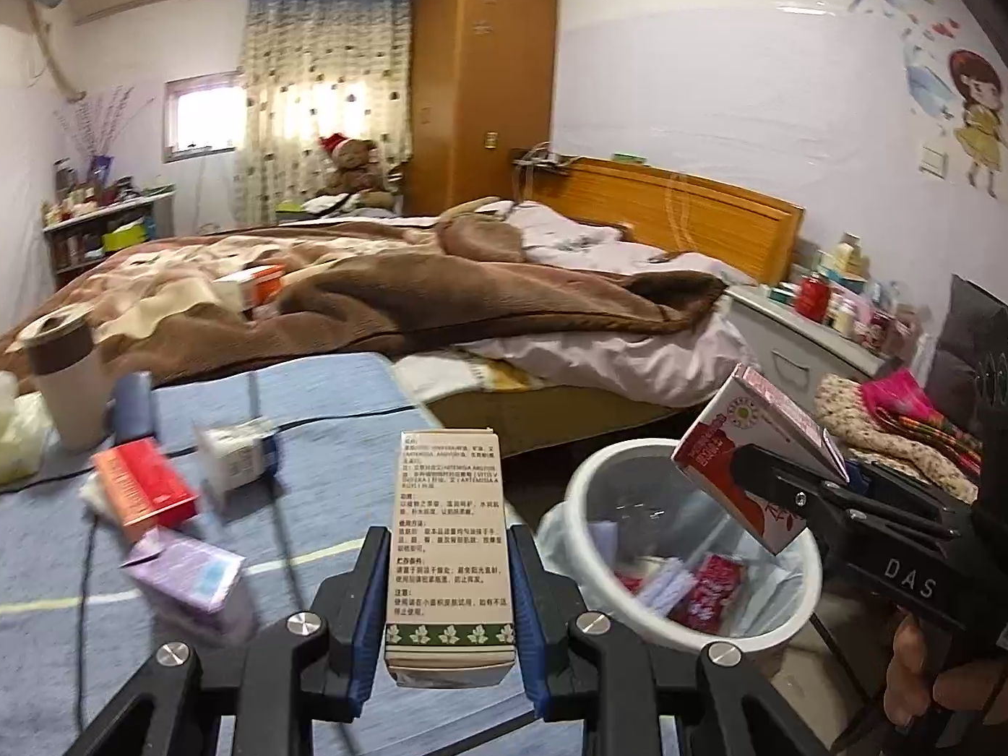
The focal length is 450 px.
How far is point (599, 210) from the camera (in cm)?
161.3
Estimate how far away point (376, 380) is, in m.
0.489
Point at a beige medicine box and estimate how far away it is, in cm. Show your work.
Pixel: (448, 548)
Edge pixels: (389, 558), (508, 558)
Apparent size = 508 − 389 = 119 px
True size ≈ 2.8 cm
Depth = focal length × true size / apparent size = 450 × 2.8 / 119 = 10.6 cm
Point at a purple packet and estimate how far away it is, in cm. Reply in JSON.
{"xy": [191, 574], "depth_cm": 20.0}
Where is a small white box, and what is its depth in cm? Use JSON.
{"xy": [235, 454], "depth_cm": 30.3}
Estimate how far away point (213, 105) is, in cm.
184.0
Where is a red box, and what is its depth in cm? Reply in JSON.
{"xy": [144, 487], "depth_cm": 27.2}
